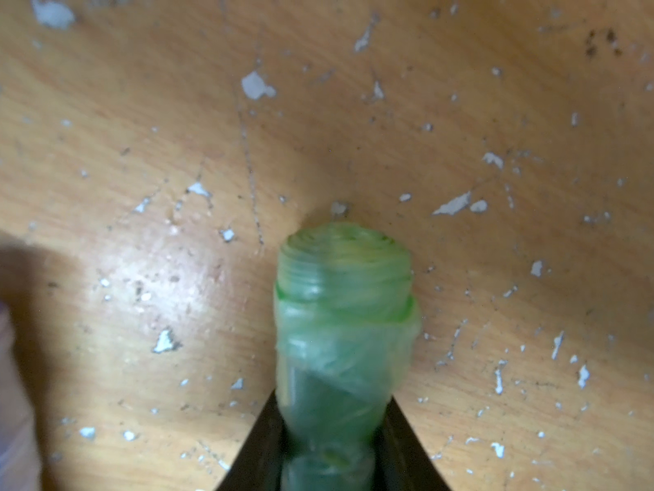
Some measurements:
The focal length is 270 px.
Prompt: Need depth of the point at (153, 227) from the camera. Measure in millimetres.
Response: Close to 80 mm.

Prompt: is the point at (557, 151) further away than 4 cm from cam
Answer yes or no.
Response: Yes.

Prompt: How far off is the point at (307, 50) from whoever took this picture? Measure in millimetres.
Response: The depth is 78 mm.

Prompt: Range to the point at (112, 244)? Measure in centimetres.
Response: It's about 8 cm away.

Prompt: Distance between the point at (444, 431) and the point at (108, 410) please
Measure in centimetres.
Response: About 13 cm, straight-line.

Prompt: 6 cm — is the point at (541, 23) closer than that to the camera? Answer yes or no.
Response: No.

